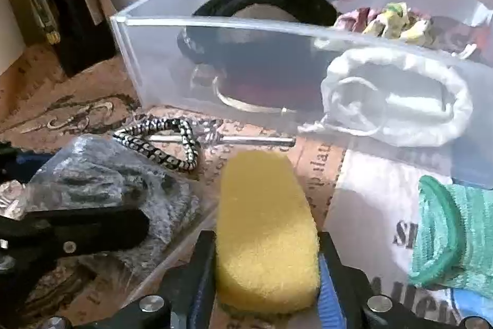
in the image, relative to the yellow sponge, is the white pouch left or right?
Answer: Right
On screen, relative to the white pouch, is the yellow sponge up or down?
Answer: Down
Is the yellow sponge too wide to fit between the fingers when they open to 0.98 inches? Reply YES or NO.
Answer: YES
